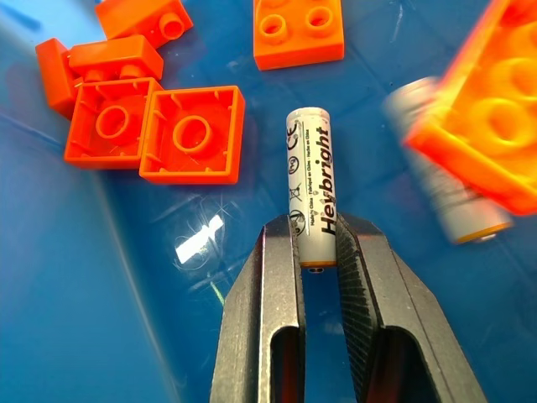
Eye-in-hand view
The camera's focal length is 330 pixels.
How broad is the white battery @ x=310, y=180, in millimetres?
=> ~14 millimetres
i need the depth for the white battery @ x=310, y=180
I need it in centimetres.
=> ~10.3 centimetres
